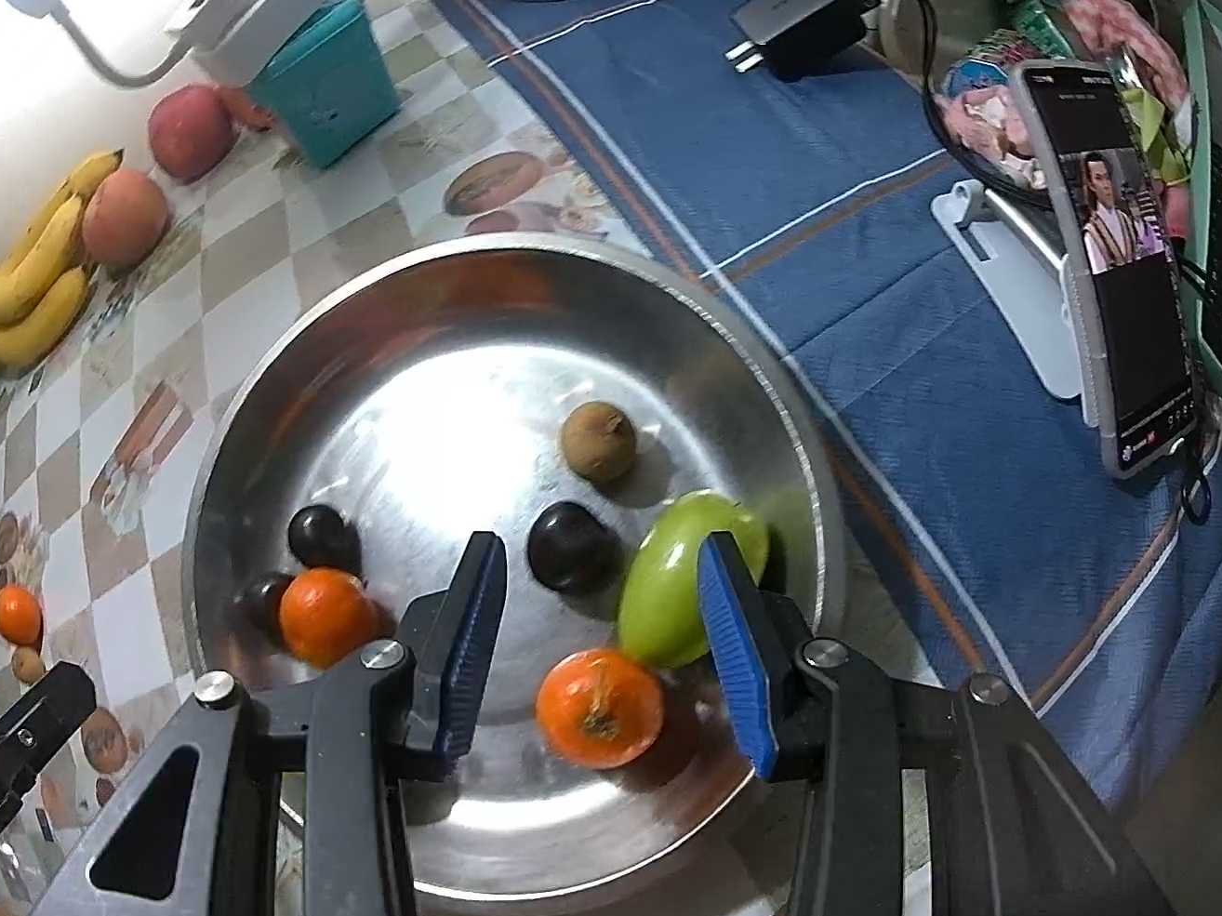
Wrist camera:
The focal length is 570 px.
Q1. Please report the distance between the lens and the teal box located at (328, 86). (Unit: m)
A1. 0.261 m

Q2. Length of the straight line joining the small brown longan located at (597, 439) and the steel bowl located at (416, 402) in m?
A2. 0.085 m

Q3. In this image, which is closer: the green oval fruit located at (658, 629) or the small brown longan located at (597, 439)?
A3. the green oval fruit

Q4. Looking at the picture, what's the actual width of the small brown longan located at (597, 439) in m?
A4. 0.024 m

